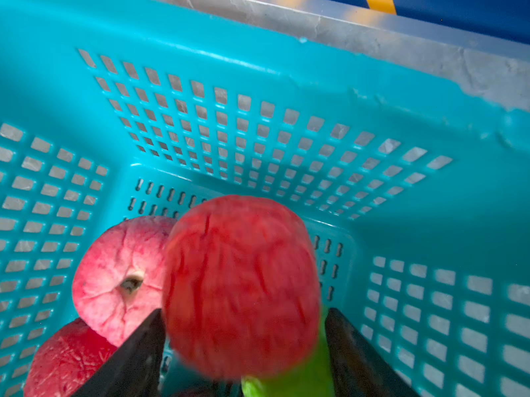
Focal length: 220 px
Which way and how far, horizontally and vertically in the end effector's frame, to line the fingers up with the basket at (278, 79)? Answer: The sideways and vertical offset from the gripper's axis to the basket at (278, 79) is 1.1cm to the right and 8.7cm up.
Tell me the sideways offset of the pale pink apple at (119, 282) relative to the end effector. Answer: For the pale pink apple at (119, 282): 6.3cm to the left.
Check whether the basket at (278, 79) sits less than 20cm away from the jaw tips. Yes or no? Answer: Yes.
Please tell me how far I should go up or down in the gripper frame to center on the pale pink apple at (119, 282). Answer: Looks like 0.3cm up.
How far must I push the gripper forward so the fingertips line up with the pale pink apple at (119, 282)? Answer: I'd say 1.7cm.
